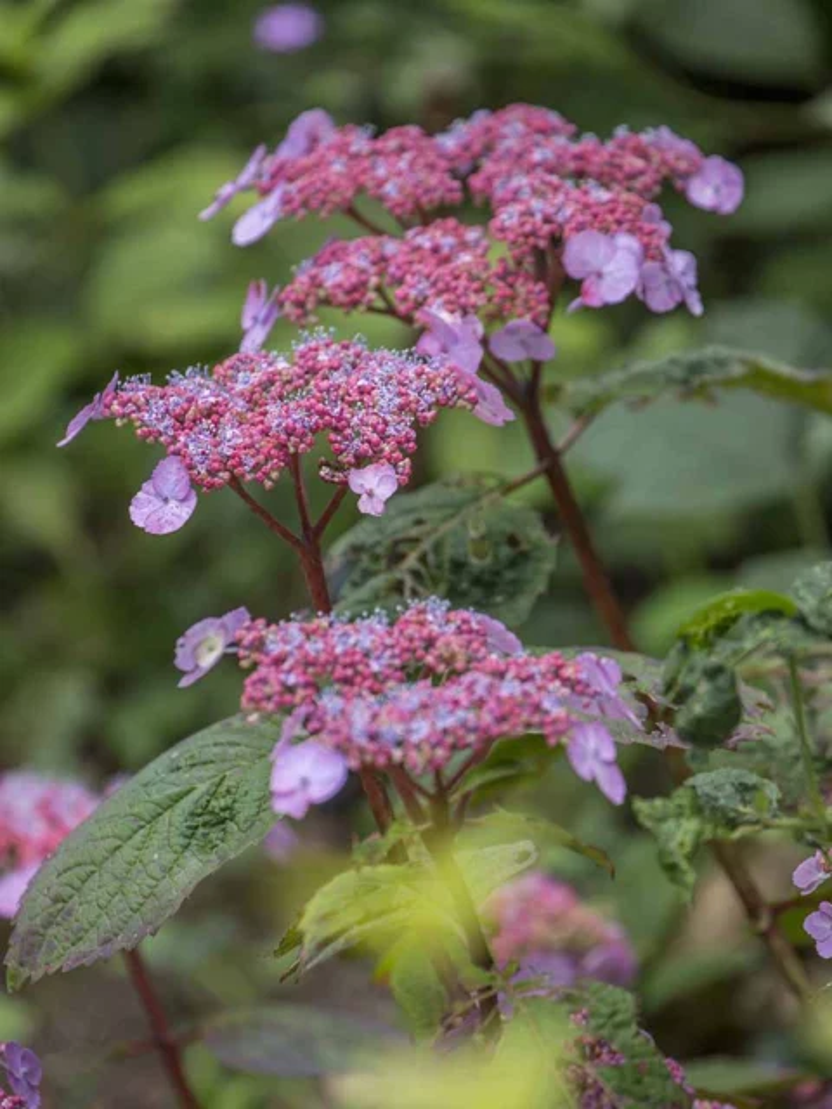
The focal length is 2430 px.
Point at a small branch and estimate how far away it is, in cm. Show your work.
Pixel: (805, 742)
Opposite edges: (791, 657), (822, 827)
Size in the image = sqrt((822 - 791)**2 + (827 - 657)**2) = 173 px
True size ~ 4.5 cm
Depth = focal length * true size / size in the image = 2430 * 4.5 / 173 = 63.2 cm
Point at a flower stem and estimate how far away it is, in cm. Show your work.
Pixel: (576, 527)
Opposite edges: (527, 399), (624, 648)
Size in the image = sqrt((624 - 527)**2 + (648 - 399)**2) = 267 px
True size ~ 8.8 cm
Depth = focal length * true size / size in the image = 2430 * 8.8 / 267 = 80.1 cm
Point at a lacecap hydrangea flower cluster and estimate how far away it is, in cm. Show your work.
Pixel: (519, 198)
Opposite edges: (201, 214), (727, 214)
Size in the image = 727 - 201 = 526 px
True size ~ 16.0 cm
Depth = focal length * true size / size in the image = 2430 * 16.0 / 526 = 73.9 cm
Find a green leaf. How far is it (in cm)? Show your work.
Pixel: (146, 851)
Opposite edges: (11, 976), (274, 730)
Size in the image = sqrt((274 - 11)**2 + (976 - 730)**2) = 360 px
True size ~ 9.8 cm
Depth = focal length * true size / size in the image = 2430 * 9.8 / 360 = 66.2 cm
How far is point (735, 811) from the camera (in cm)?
65.3
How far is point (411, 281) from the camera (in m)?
0.71
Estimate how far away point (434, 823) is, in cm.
64.2
